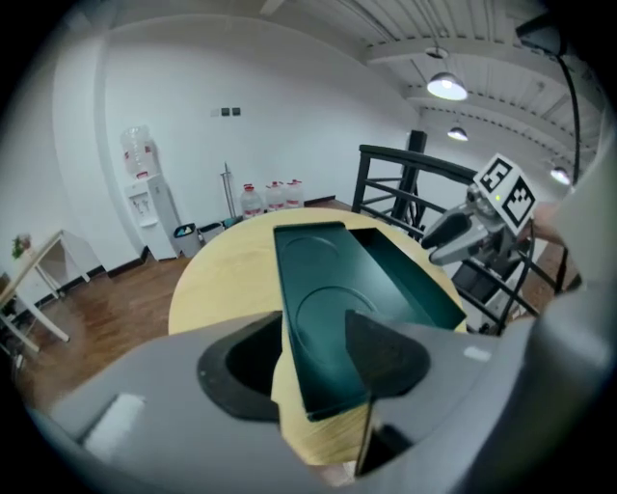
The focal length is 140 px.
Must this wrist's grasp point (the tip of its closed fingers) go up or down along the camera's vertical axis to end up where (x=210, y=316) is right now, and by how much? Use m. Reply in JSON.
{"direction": "down", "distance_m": 0.054}

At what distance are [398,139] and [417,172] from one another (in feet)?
9.13

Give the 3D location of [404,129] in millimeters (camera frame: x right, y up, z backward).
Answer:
(2609, 3121, -2829)

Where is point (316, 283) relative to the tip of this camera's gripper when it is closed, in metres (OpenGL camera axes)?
(0.003, 0.011, -0.051)

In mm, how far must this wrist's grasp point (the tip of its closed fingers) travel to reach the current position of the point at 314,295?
37

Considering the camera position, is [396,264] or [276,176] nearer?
[396,264]

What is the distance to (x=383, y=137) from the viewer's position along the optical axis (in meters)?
2.52

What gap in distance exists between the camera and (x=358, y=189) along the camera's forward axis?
34.91 inches

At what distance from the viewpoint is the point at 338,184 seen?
2458 millimetres

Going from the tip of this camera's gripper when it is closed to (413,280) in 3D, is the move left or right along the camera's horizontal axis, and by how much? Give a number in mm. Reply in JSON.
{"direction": "right", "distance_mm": 167}

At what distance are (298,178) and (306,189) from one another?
8.69 inches

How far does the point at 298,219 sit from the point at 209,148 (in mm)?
1440

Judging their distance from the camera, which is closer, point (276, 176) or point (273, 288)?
point (273, 288)

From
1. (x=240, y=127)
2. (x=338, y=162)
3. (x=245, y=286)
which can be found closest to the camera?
(x=245, y=286)

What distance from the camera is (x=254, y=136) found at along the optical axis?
129.8 cm

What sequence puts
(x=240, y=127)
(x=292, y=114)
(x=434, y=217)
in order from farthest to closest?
(x=434, y=217) > (x=292, y=114) > (x=240, y=127)

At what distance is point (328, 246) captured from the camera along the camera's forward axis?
215 millimetres

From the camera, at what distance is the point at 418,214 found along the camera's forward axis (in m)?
2.53

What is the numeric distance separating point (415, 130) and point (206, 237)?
2412 mm

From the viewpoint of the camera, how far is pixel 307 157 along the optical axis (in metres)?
1.82

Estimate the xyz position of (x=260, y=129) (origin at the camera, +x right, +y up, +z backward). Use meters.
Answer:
(-0.510, 1.270, -1.295)

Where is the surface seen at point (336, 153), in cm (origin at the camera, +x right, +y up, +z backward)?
(47.3, 147.2, -206.9)

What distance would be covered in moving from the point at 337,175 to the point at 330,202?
1.608 ft

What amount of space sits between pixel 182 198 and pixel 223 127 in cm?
82.0

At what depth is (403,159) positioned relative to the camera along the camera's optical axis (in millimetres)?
601

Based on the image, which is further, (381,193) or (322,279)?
(381,193)

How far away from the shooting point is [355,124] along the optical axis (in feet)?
6.42
